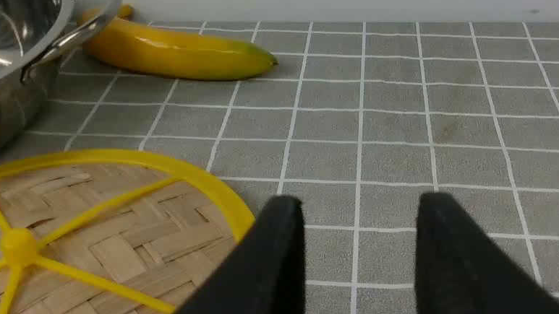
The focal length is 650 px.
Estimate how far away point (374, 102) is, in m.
0.48
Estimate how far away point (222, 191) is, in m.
0.37
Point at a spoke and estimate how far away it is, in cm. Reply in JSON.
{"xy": [137, 193], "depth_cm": 35.6}
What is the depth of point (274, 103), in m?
0.48
